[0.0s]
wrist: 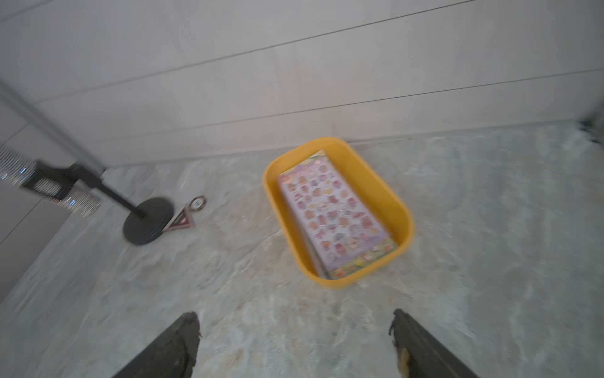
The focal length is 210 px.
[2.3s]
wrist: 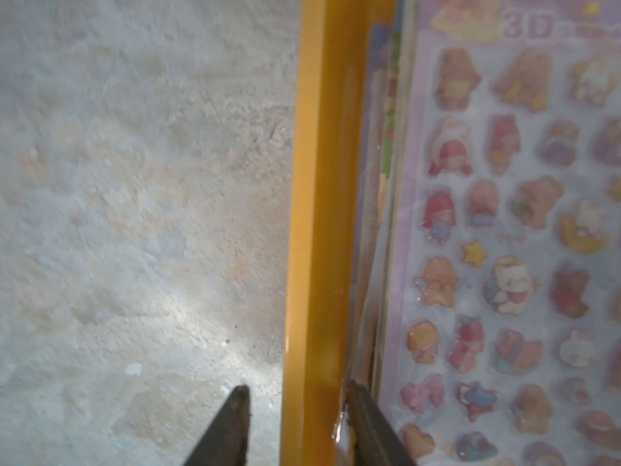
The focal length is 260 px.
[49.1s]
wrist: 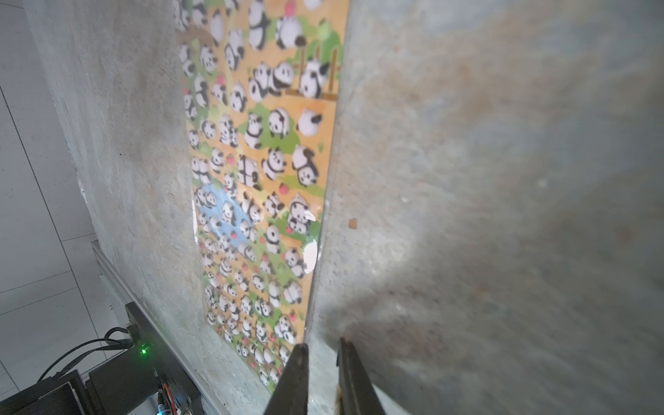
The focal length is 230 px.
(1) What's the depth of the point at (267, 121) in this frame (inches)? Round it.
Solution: 4
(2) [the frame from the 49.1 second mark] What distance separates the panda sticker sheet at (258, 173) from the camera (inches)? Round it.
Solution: 4
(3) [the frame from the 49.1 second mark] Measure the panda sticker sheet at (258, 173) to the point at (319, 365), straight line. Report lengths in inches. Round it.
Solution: 3
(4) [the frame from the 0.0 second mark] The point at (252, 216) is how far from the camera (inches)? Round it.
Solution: 17
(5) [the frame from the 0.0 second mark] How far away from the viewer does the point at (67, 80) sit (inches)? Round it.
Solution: 18
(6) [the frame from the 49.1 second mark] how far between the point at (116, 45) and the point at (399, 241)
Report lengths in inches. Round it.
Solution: 9
